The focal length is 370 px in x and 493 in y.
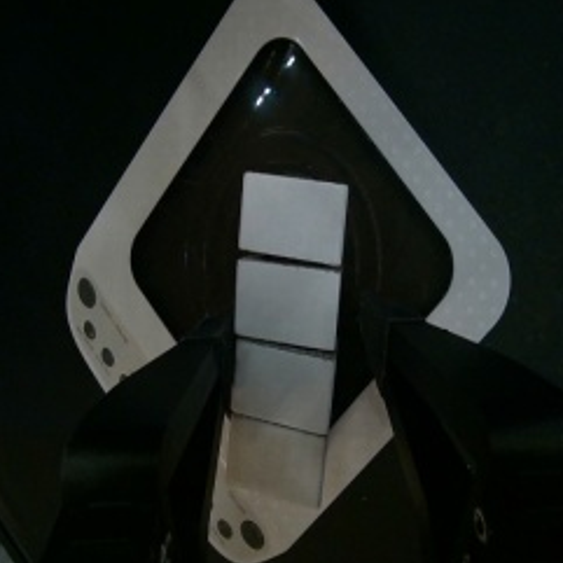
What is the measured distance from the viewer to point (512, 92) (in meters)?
0.170

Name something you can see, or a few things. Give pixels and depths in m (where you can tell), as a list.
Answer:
- white tray (148, 213)
- roll (286, 307): 0.132 m

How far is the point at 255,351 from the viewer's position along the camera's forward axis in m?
0.134

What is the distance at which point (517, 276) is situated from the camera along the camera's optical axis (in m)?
0.174

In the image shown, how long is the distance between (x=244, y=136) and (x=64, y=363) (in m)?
0.155

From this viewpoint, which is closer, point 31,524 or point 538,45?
point 538,45

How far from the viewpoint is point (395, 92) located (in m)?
0.180

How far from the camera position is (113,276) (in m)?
0.187

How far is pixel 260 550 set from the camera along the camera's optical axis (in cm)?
18.5

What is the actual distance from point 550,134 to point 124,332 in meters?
0.220

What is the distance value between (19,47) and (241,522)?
0.245 meters

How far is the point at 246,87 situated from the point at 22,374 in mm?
196

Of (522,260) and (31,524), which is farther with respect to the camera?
(31,524)

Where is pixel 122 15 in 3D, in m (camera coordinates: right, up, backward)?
(-0.090, 0.114, -0.205)

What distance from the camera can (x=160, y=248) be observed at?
0.189 m

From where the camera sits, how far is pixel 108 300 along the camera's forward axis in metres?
0.189

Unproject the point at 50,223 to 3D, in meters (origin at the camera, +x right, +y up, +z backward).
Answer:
(-0.141, 0.027, -0.222)
